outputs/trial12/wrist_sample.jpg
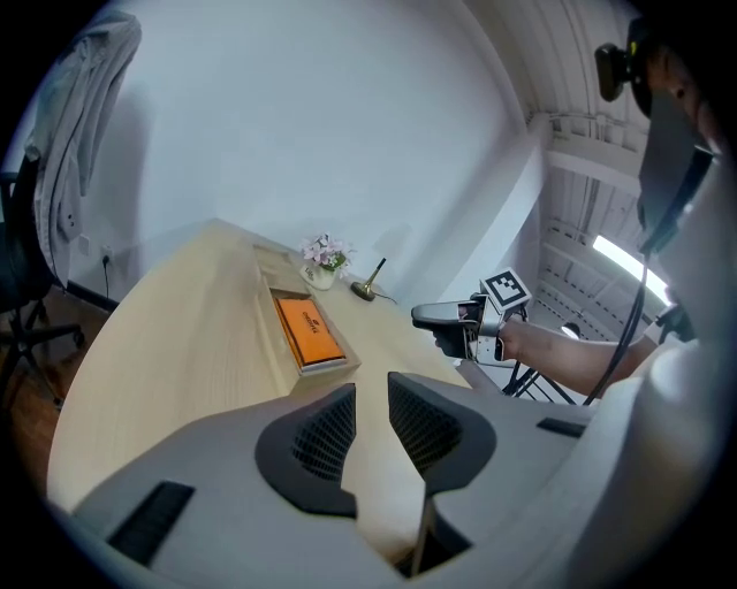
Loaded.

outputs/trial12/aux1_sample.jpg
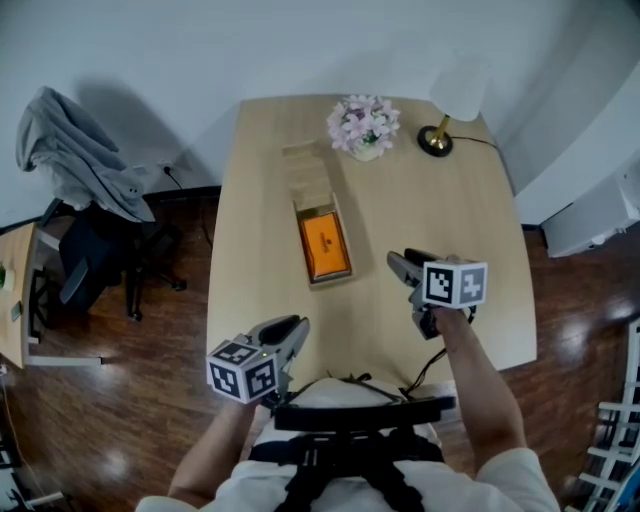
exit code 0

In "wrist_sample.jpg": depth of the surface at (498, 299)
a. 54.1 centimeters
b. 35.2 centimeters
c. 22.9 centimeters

c

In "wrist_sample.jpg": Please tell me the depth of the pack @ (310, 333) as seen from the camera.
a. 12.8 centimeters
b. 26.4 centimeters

b

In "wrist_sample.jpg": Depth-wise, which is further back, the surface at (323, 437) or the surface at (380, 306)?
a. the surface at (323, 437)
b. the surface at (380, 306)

b

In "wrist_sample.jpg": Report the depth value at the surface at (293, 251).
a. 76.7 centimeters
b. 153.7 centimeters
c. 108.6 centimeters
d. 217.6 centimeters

a

